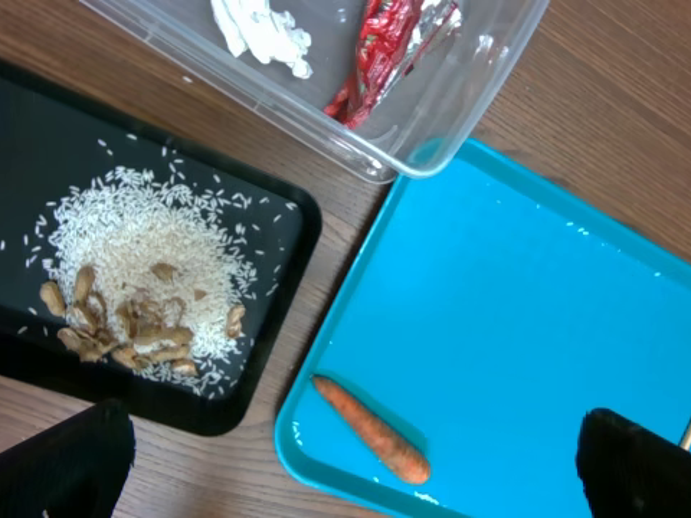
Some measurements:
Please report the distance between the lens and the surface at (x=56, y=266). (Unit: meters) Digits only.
0.336
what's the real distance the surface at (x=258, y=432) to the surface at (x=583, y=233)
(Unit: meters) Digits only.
0.321
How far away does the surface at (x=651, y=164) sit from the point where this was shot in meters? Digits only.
0.405
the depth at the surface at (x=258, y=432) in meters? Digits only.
0.377
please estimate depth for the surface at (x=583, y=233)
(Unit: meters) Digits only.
0.399
